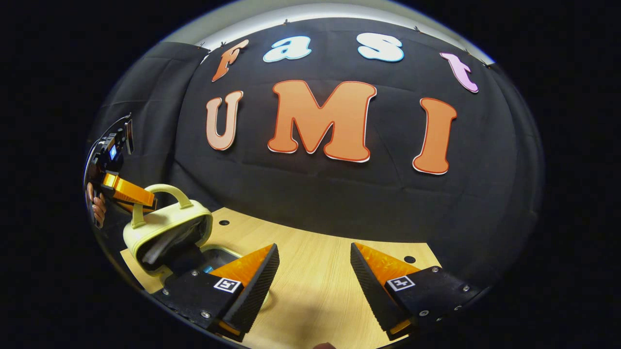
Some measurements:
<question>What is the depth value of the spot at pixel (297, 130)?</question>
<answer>About 20 inches from the camera.</answer>
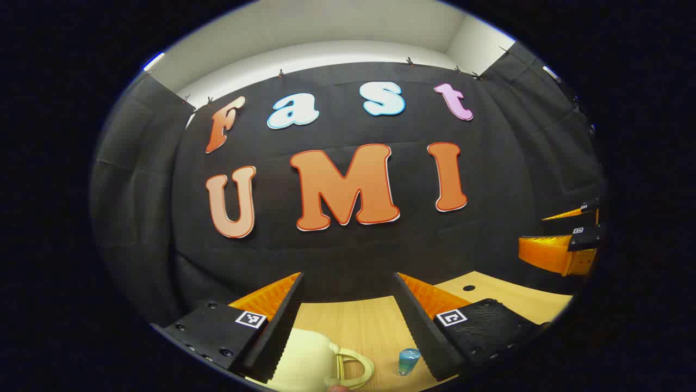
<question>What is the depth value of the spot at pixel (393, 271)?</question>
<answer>About 26 inches from the camera.</answer>
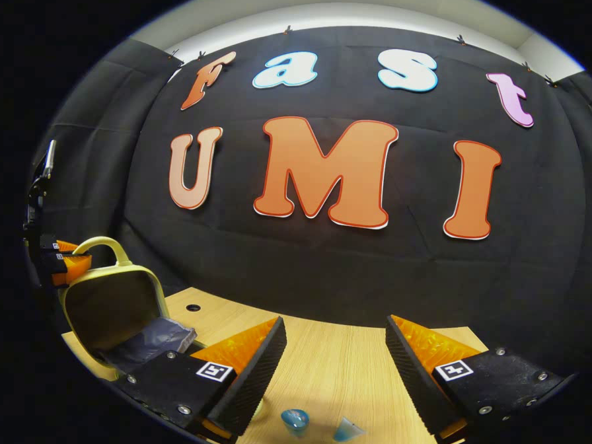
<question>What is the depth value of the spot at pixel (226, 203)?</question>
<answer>About 24 inches from the camera.</answer>
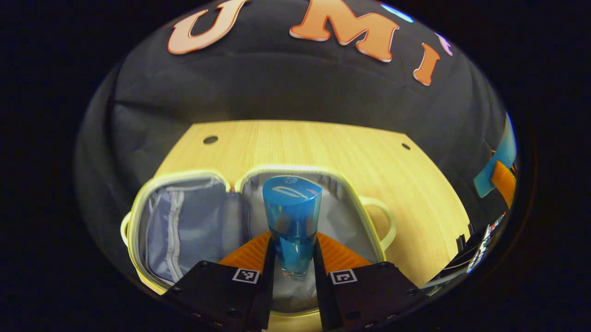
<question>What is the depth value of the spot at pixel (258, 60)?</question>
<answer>About 13 inches from the camera.</answer>
